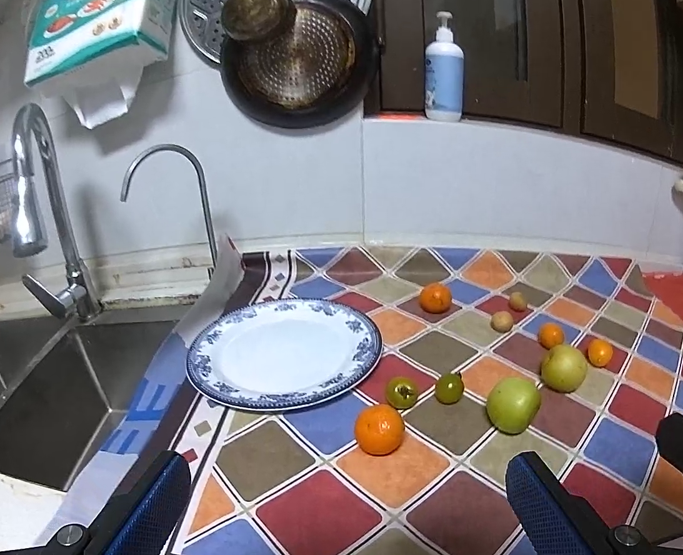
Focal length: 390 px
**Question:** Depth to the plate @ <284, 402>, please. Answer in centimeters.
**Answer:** 33.1 cm

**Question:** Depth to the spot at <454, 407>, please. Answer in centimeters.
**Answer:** 33.3 cm

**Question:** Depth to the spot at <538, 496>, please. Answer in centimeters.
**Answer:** 7.6 cm

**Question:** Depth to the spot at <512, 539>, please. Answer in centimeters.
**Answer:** 20.0 cm

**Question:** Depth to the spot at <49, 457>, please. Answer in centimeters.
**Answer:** 29.5 cm

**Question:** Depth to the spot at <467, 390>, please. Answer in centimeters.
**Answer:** 35.5 cm

